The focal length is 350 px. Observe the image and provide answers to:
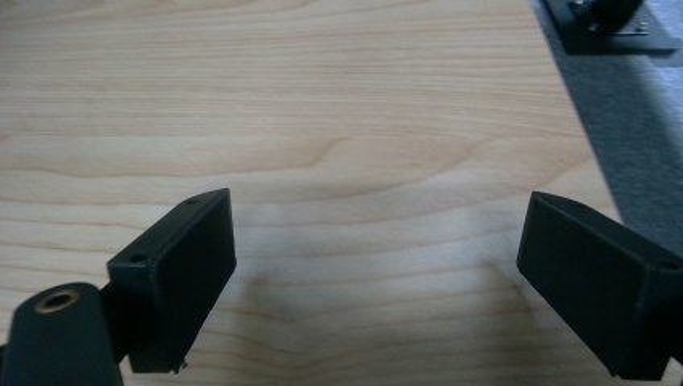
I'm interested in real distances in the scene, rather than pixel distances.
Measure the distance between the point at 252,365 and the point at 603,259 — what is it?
0.09 metres

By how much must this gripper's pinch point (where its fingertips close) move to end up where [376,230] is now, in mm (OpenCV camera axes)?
(3, 6, 4)

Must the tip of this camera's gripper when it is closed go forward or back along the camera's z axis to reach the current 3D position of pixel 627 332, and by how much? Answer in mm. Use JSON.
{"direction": "back", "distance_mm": 50}

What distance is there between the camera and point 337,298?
0.11 metres

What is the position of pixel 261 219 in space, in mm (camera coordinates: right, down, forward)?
(-27, 9, 120)

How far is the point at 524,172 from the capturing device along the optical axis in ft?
0.41

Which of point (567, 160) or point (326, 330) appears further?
point (567, 160)

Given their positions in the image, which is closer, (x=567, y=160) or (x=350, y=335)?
(x=350, y=335)

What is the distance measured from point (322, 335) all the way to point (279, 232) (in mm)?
36

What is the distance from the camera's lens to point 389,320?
10.2cm

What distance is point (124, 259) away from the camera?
6.1cm

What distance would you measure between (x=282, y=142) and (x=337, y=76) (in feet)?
0.14

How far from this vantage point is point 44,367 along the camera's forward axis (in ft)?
0.15

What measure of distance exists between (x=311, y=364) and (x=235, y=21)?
16.2 cm

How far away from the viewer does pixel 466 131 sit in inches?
5.33

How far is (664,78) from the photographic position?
0.99m

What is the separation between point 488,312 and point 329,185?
6.5cm

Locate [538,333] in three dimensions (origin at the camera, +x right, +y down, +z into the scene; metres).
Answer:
(0.056, 0.040, 0.099)

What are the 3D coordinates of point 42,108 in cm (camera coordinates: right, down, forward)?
(-12.9, -3.7, 15.1)

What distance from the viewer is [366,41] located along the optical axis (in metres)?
0.16

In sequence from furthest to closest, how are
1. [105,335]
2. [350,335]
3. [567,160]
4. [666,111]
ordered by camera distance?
[666,111], [567,160], [350,335], [105,335]

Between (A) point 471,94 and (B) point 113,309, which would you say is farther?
(A) point 471,94

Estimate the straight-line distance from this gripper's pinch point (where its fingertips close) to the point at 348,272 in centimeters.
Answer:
2.0

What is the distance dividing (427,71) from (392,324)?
10.7 centimetres

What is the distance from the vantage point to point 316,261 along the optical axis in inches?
4.40

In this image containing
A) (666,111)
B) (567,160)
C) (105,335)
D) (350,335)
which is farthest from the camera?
(666,111)

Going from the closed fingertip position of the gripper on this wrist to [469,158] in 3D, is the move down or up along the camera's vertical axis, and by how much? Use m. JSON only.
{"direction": "up", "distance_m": 0.019}
